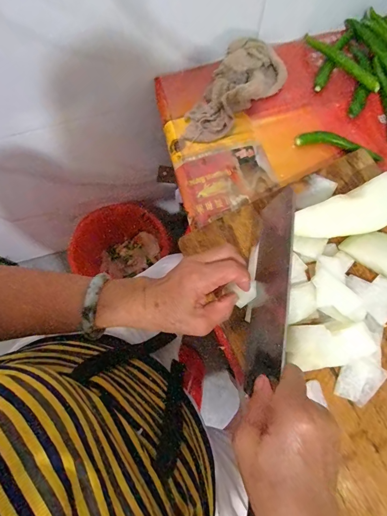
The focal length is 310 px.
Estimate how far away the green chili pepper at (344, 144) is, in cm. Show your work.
Opposite edges: (294, 140), (382, 157)
True size ≈ 13.1 cm
Size in the image = √((382 - 294)² + (157 - 140)²) = 90 px
Depth = focal length · true size / size in the image = 310 · 13.1 / 90 = 45.1 cm
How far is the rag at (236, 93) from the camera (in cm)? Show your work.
Opposite edges: (262, 41), (198, 142)
True size ≈ 18.2 cm
Size in the image = √((262 - 198)² + (142 - 41)²) = 120 px
Depth = focal length · true size / size in the image = 310 · 18.2 / 120 = 47.0 cm
